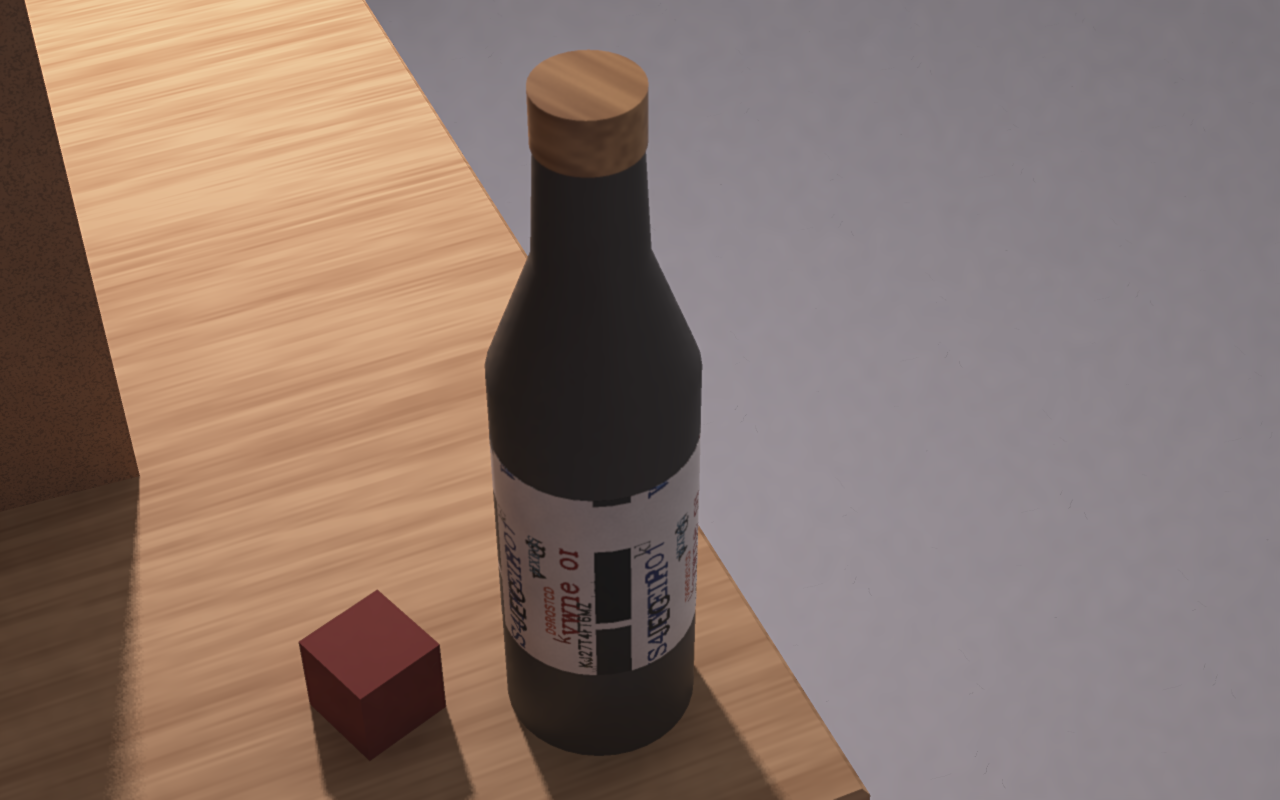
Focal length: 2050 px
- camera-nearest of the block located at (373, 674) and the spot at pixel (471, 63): The block located at (373, 674).
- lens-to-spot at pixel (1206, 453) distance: 163 centimeters.
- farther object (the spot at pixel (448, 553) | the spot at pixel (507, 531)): The spot at pixel (448, 553).
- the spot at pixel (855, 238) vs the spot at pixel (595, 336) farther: The spot at pixel (855, 238).
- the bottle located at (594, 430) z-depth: 54 centimeters.
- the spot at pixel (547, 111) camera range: 49 centimeters.
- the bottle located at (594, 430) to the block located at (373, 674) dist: 13 centimeters.
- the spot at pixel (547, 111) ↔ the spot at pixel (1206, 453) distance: 123 centimeters.
